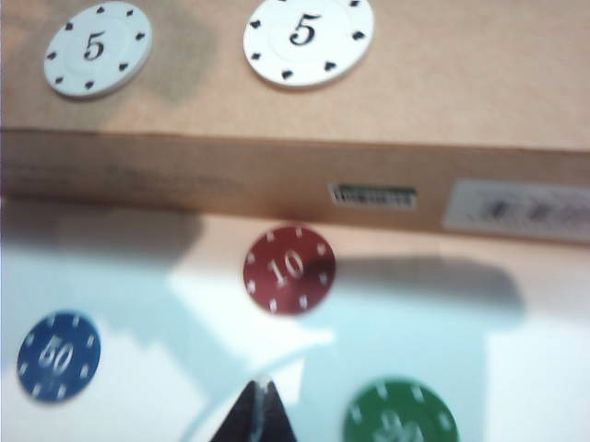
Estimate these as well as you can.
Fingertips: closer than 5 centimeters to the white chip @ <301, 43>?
no
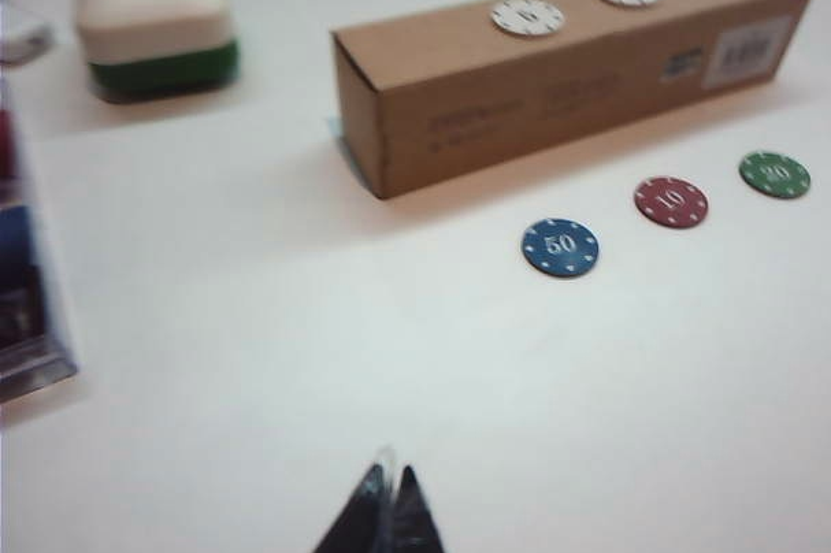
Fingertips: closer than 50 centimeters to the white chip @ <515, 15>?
yes
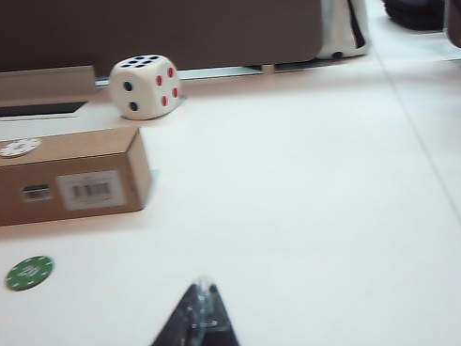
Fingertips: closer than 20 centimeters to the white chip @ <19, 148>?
no
